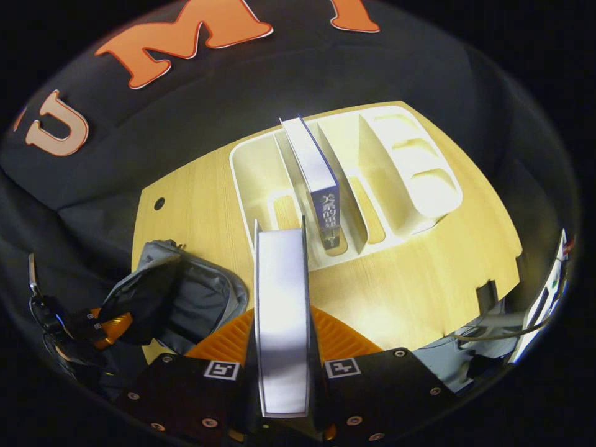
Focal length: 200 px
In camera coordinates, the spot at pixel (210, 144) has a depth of 57.8 centimeters.
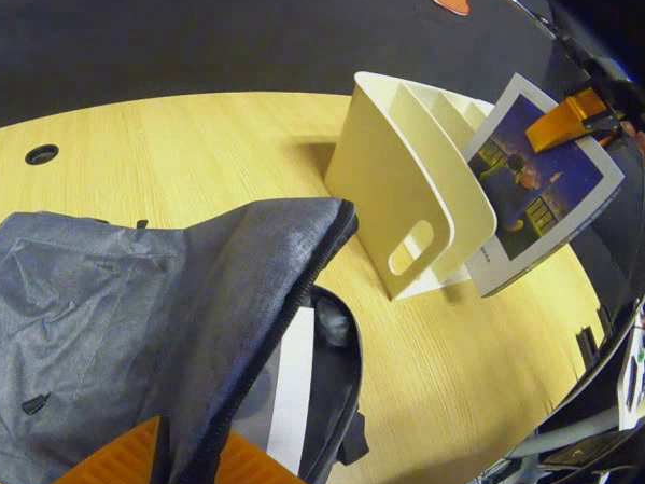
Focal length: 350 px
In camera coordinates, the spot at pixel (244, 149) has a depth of 50.8 centimeters.
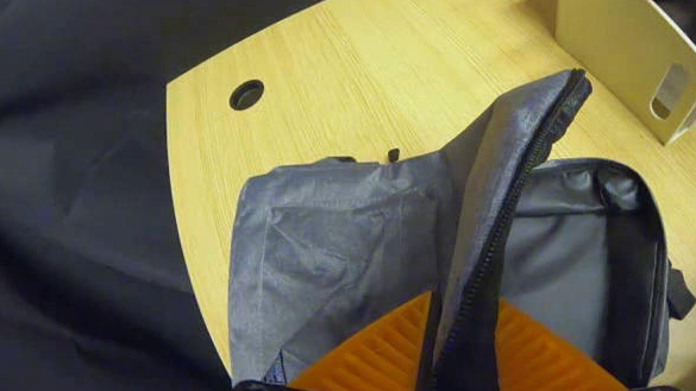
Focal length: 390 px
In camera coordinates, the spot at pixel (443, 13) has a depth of 47.2 centimeters.
